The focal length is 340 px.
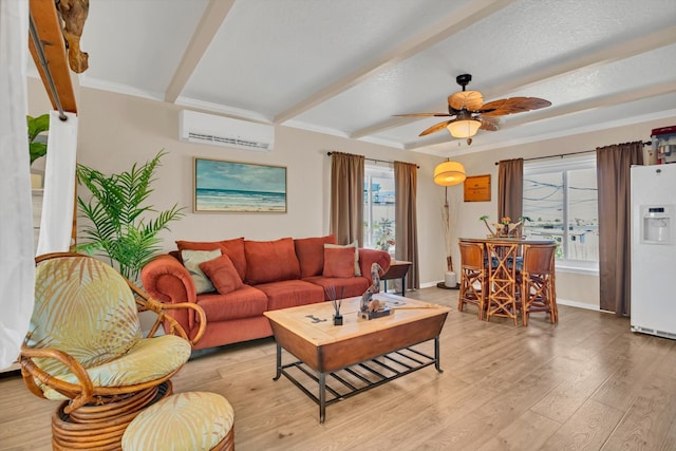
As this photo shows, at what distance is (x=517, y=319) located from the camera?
383 centimetres

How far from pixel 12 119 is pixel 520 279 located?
4.37 m

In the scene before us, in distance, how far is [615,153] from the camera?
13.7 feet

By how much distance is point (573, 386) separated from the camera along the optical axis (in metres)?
2.35

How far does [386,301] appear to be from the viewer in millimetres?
2783

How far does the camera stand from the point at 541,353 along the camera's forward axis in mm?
2955

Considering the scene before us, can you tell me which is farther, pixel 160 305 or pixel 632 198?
pixel 632 198

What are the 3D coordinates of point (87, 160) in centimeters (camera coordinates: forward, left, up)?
(314, 232, 61)

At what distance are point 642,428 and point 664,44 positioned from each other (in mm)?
2394

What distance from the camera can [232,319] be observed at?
2.95m

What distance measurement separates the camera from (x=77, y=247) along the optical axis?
2.47 m

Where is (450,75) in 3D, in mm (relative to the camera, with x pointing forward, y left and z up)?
(2982, -989, 1318)

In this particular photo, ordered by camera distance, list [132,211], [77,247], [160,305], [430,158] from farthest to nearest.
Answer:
[430,158] > [132,211] > [77,247] > [160,305]

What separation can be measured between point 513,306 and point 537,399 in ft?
5.92

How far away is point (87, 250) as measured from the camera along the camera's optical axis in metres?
2.52

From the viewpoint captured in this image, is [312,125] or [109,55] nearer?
[109,55]

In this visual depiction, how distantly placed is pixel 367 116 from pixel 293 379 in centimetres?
309

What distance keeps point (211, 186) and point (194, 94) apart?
963mm

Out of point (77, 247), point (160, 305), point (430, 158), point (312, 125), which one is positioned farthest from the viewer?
point (430, 158)

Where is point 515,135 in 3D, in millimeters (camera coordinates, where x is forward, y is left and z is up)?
(5000, -2623, 1323)

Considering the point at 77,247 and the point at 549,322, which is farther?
the point at 549,322

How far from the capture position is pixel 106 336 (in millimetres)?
1703

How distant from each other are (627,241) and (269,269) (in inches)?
168
